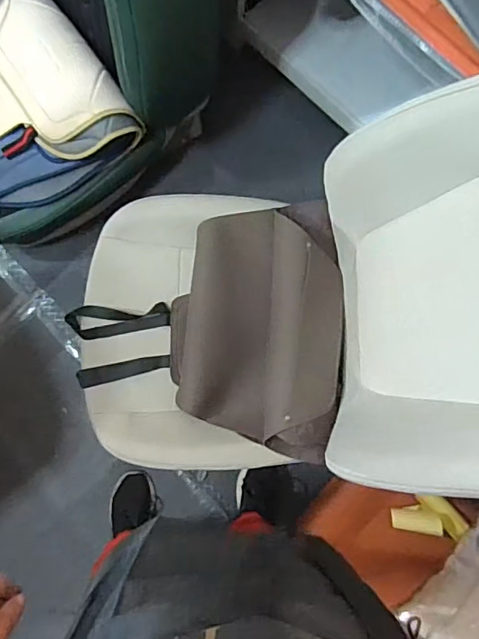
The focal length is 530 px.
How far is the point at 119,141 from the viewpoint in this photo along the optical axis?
3.472 feet

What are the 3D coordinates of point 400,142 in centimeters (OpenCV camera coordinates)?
(20.6, -23.0, 70.5)

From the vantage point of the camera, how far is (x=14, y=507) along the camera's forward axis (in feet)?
3.866

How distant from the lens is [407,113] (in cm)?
68.0

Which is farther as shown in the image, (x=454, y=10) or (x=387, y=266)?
(x=387, y=266)

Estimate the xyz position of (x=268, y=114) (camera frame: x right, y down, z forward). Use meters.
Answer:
(0.065, -0.482, 1.246)

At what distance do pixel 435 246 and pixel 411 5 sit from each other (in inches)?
13.28

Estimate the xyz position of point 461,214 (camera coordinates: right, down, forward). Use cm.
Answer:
(28.0, -13.5, 70.5)

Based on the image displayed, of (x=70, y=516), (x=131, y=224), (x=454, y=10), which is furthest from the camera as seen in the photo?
(x=70, y=516)

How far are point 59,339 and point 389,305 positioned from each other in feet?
2.535

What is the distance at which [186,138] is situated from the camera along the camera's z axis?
1218mm

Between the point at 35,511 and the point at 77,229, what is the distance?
66.1cm

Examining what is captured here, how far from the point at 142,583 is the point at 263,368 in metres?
0.479

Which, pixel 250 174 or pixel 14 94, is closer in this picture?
pixel 14 94

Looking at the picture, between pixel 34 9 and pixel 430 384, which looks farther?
pixel 34 9

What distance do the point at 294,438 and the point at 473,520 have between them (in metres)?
0.407

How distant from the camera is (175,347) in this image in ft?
3.182

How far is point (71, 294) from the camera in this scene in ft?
4.108

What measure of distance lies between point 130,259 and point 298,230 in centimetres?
31.8

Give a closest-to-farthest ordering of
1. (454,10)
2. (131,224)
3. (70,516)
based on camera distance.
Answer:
(454,10) < (131,224) < (70,516)

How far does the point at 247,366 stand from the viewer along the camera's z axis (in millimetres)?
947

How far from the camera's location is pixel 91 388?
3.077 feet

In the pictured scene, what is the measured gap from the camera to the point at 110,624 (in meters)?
0.457
